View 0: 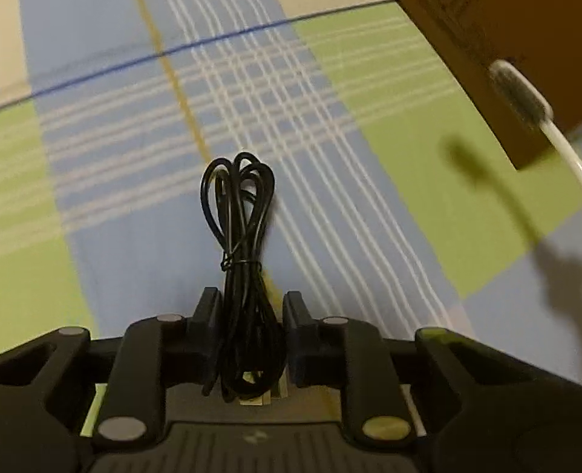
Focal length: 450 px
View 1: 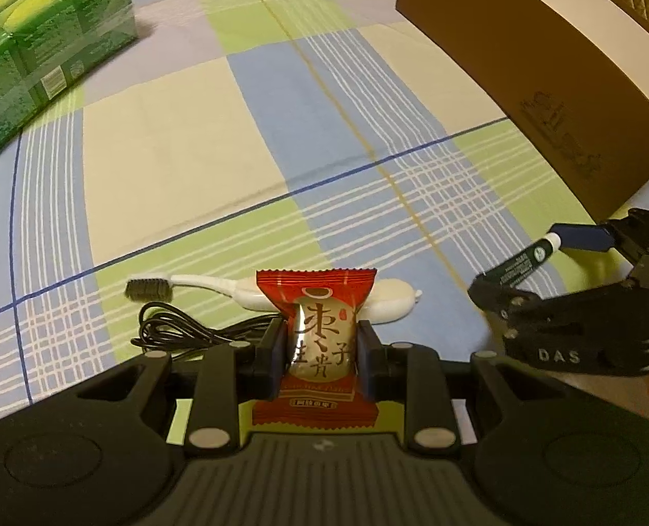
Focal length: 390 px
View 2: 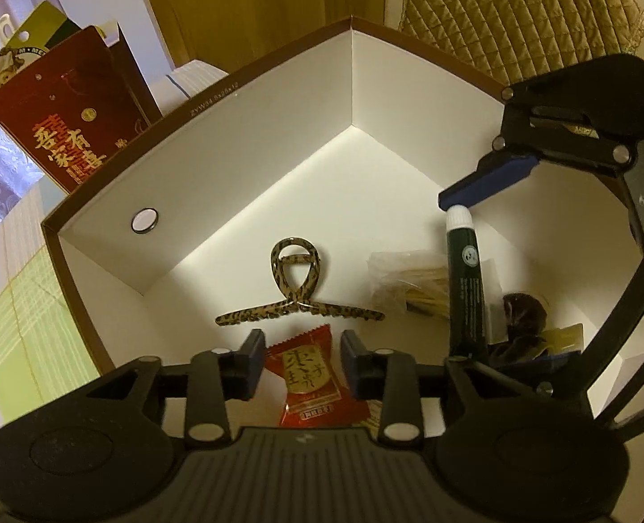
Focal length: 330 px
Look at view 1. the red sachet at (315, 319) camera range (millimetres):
147
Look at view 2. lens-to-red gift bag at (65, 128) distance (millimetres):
177
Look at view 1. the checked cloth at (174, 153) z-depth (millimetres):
266
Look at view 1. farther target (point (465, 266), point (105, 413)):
point (465, 266)
